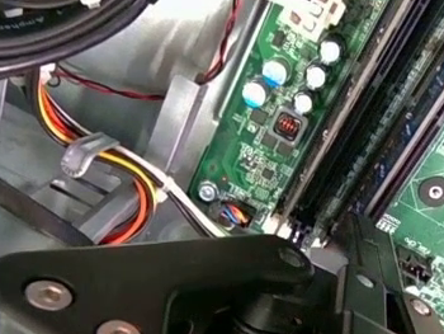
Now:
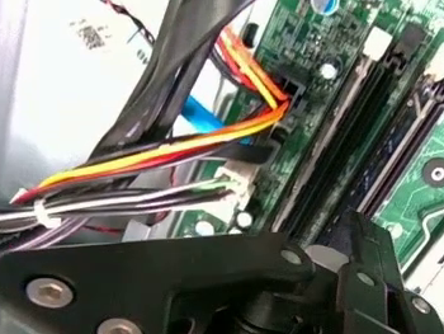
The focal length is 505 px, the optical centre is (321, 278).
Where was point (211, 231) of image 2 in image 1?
[281, 78]
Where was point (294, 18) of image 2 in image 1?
out of view
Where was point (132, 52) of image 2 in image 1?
out of view
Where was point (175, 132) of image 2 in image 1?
out of view
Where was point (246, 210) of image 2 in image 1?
[332, 40]
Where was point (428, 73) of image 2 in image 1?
out of view
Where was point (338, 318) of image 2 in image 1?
on the gripper
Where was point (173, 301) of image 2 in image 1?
on the gripper
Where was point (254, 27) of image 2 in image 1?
out of view
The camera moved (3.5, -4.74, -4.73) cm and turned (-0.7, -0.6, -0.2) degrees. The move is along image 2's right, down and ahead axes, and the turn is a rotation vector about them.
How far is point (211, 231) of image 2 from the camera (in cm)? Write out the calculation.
In image 1: (281, 78)
Lens distortion: small
Corrected for the turn = (281, 78) rotated by (0.7, 0.6, 0.2) degrees = (287, 71)
Parallax in y = 71 - 231 = -160 px
Pixels from centre = 71 - 278 = -207 px
Depth = (focal length · move down - pixels from centre · move ahead) / parallax = (505 · (-4.74) - (-207) · (-4.73)) / (-160) = (-2393.7 - 979.11) / (-160) = -3372.81 / (-160) = 21.1 cm
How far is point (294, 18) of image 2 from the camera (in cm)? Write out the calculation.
In image 1: out of view, so can't triangulate
Depth by eye ≈ 16.9 cm
